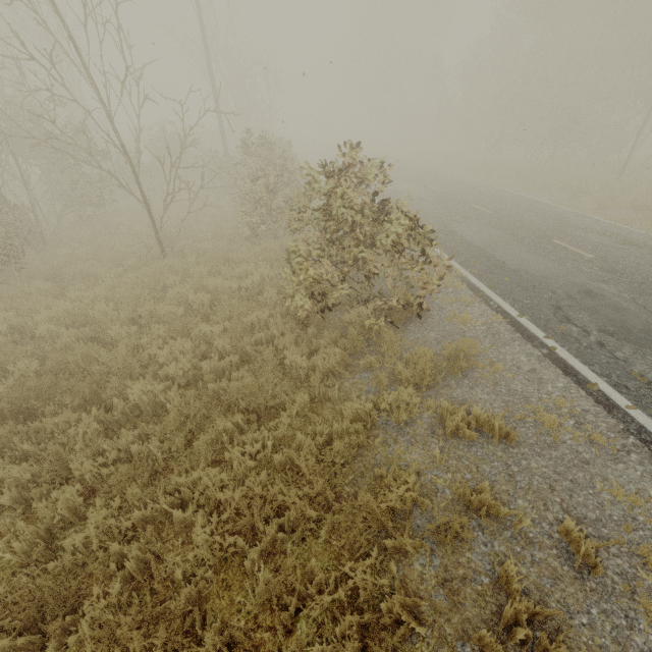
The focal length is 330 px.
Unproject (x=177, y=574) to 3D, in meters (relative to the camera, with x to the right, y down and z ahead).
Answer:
(-1.47, 2.45, 3.22)

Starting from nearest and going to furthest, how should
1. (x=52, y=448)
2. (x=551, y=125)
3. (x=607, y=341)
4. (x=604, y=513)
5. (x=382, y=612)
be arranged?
(x=382, y=612) → (x=604, y=513) → (x=52, y=448) → (x=607, y=341) → (x=551, y=125)

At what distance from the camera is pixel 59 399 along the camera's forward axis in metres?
5.18

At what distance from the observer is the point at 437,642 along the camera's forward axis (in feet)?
9.21

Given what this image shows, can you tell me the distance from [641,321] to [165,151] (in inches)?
962

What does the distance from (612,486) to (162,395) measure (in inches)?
243

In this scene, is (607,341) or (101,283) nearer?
(607,341)

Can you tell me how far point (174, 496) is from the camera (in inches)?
158

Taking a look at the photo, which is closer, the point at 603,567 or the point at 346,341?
the point at 603,567

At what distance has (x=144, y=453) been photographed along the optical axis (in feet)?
14.8

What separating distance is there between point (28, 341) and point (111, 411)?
136 inches

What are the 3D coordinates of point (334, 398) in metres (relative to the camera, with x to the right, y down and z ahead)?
(0.14, 1.19, 5.32)

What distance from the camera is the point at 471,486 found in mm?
3893

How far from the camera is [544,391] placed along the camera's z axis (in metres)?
5.14

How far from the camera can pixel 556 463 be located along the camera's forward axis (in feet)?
13.5

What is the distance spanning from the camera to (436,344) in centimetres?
628

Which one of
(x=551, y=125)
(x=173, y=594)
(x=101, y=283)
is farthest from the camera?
(x=551, y=125)

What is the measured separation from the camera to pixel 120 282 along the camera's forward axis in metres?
9.05

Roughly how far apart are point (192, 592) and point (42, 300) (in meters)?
7.58

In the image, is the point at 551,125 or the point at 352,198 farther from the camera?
the point at 551,125

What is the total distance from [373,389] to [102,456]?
404cm
